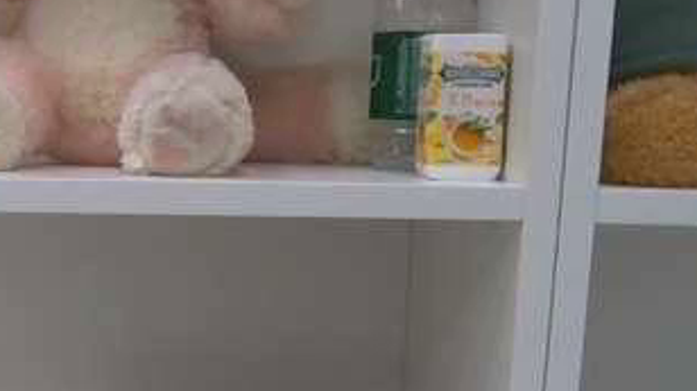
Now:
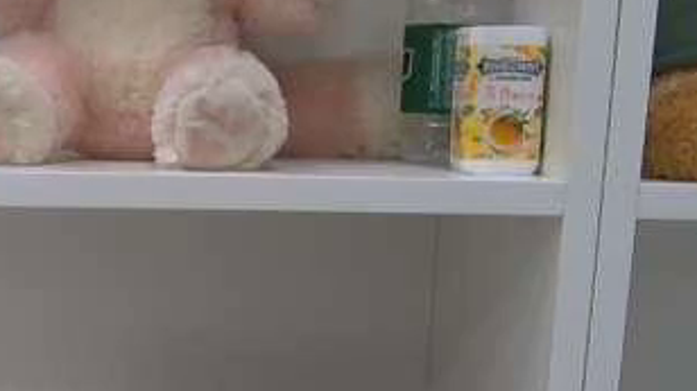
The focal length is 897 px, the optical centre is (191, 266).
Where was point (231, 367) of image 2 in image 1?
[209, 370]
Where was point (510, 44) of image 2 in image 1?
[471, 51]
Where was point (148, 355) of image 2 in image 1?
[126, 359]
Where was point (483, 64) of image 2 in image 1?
[445, 71]
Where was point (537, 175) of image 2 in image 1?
[499, 180]
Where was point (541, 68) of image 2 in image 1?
[503, 75]
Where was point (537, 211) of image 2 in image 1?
[499, 216]
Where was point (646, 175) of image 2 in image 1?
[605, 180]
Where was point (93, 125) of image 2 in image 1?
[65, 131]
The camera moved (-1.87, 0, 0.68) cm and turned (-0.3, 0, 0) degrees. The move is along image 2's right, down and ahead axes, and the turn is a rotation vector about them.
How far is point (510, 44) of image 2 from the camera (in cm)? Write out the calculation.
In image 1: (471, 51)
Lens distortion: small
With the camera's turn undone = (471, 51) rotated by (0.3, 0, 0) degrees = (471, 46)
Shift in x = 471 - 510 = -39 px
Pixels from centre = 471 - 191 = 280 px
Depth = (focal length × move right - pixels from centre × move ahead) / shift = (897 × (-1.87) - 280 × 0.68) / (-39) = (-1677.39 - 190.4) / (-39) = -1867.79 / (-39) = 47.9 cm
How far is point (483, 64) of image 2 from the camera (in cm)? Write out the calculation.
In image 1: (445, 71)
Lens distortion: small
With the camera's turn undone = (445, 71) rotated by (0.3, 0, 0) degrees = (445, 66)
Shift in x = 445 - 483 = -38 px
Pixels from centre = 445 - 191 = 254 px
Depth = (focal length × move right - pixels from centre × move ahead) / shift = (897 × (-1.87) - 254 × 0.68) / (-38) = (-1677.39 - 172.72) / (-38) = -1850.11 / (-38) = 48.7 cm
